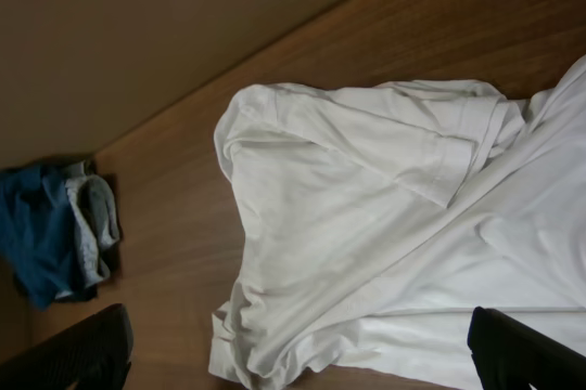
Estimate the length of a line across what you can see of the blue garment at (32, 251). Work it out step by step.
True size ≈ 26.1 cm
Opposite edges: (18, 170), (42, 308)
Size in pixels = √((42 − 18)² + (308 − 170)²) = 140 px
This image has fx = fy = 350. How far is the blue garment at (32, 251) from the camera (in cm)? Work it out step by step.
Distance from the camera = focal length × true size / size in pixels = 350 × 26.1 / 140 = 65.2 cm
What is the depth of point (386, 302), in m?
0.320
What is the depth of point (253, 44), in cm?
41.6
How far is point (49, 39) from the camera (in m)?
0.330
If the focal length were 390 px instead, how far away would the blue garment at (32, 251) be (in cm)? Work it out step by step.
Distance from the camera = focal length × true size / size in pixels = 390 × 26.1 / 140 = 72.7 cm
